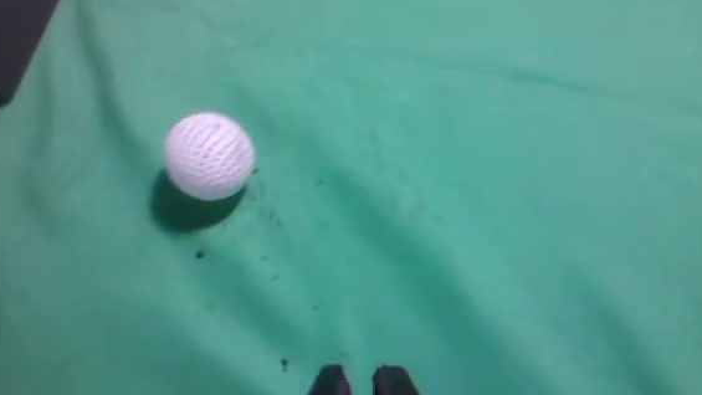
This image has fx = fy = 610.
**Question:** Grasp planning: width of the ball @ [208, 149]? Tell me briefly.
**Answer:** Around 0.039 m across.

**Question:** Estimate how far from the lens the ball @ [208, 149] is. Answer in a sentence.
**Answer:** Its depth is about 0.268 m.

